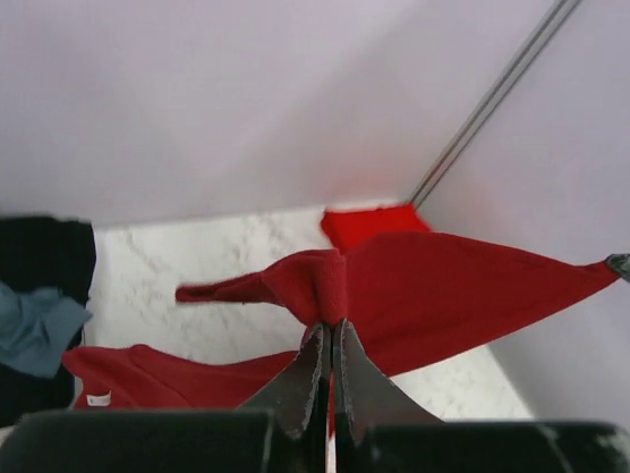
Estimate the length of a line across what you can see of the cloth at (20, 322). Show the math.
True span ≈ 9.2 cm
Edges: (10, 366), (28, 293)
Span in pixels = √((28 - 10)² + (366 - 293)²) = 75 px
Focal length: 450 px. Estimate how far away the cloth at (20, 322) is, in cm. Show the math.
Distance = focal length × true span / span in pixels = 450 × 9.2 / 75 = 55.2 cm
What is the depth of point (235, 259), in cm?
81.6
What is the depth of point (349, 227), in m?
0.94
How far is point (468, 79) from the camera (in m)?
0.84
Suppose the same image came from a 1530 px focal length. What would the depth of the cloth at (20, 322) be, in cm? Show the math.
Distance = focal length × true span / span in pixels = 1530 × 9.2 / 75 = 187.7 cm
